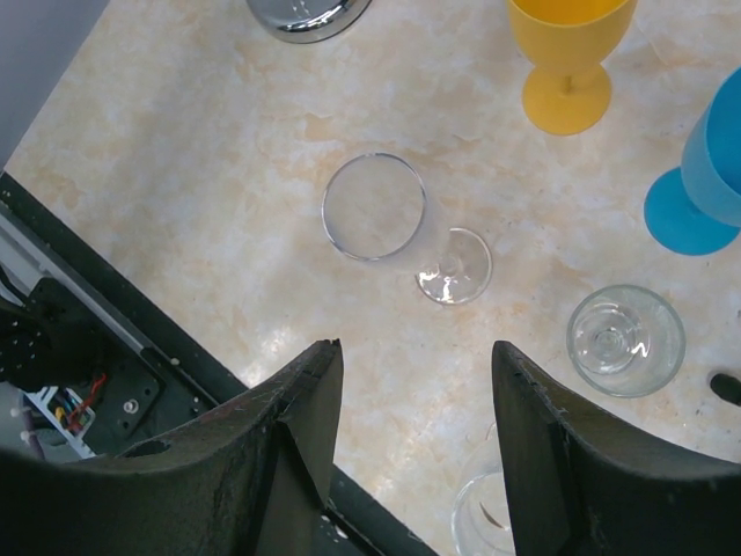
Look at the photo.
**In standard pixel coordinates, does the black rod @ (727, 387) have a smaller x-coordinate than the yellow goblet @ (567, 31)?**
no

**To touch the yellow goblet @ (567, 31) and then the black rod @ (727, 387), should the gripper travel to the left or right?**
right

